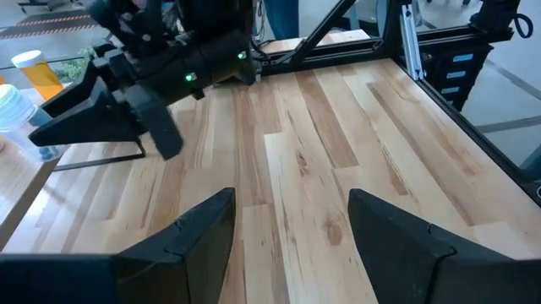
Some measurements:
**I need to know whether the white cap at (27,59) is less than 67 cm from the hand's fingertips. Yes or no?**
yes

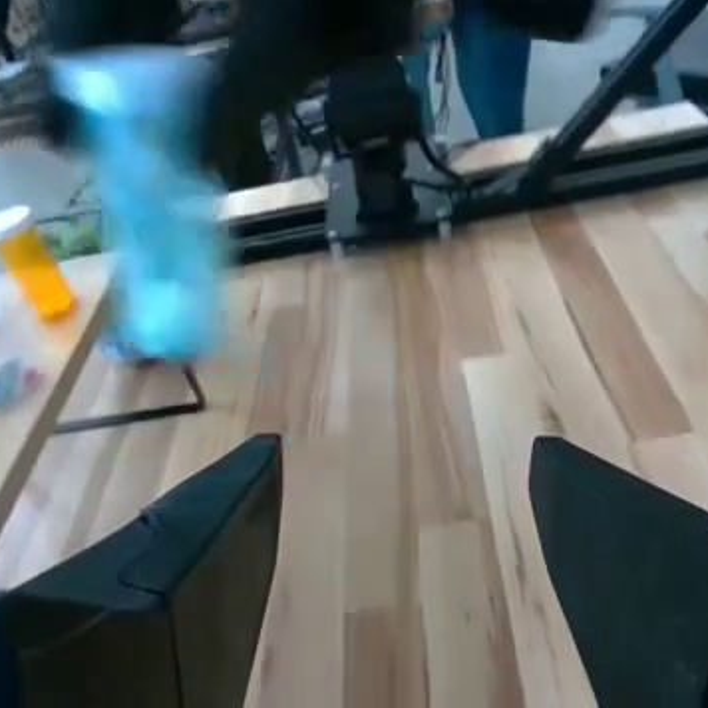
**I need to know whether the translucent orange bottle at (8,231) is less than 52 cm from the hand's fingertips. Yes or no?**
yes

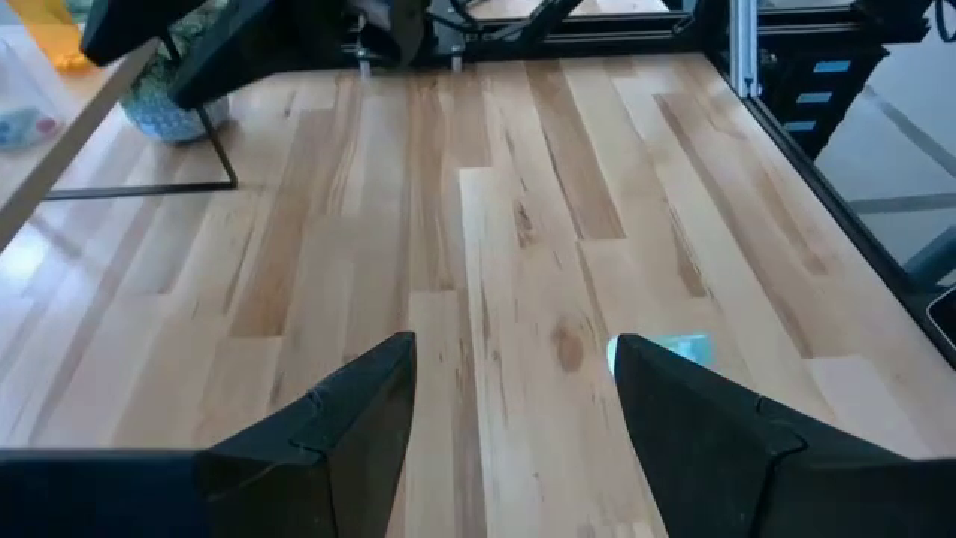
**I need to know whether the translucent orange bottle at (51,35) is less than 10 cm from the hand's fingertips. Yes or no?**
no

